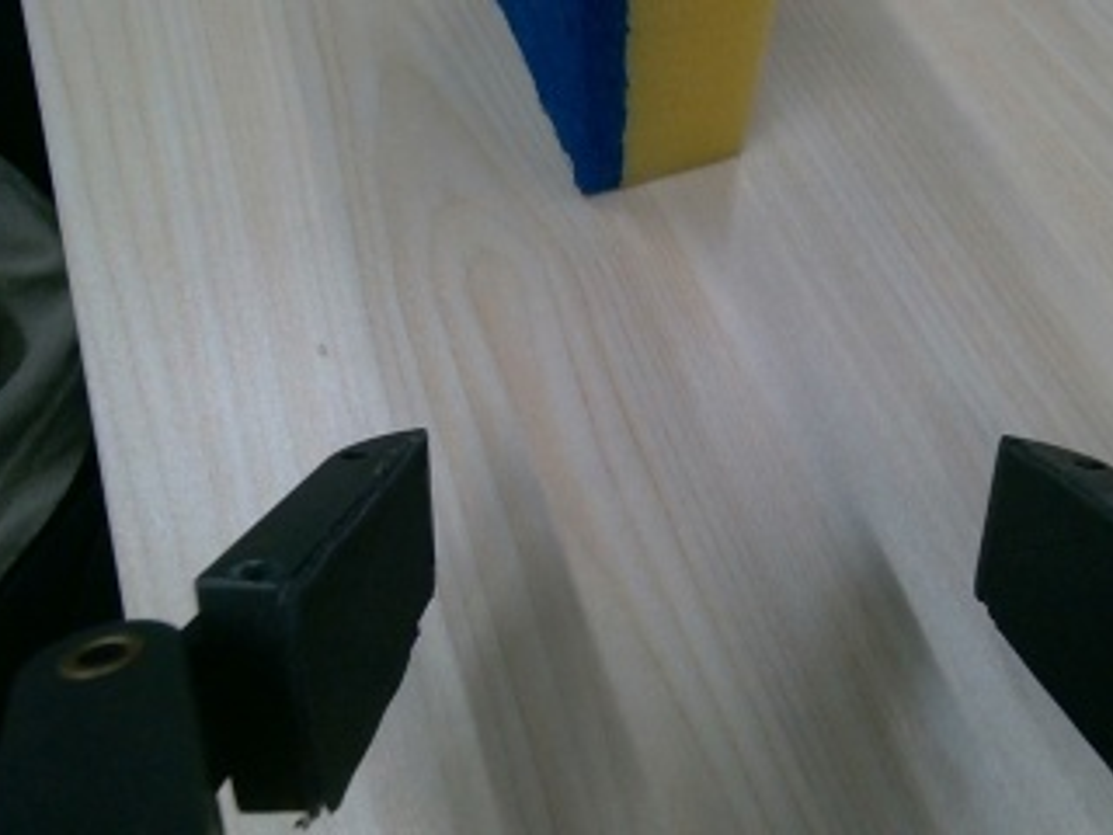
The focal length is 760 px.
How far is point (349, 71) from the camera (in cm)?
15.5
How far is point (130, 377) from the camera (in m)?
0.129
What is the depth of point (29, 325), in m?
0.234
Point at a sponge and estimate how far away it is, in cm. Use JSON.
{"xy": [645, 64], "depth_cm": 11.8}
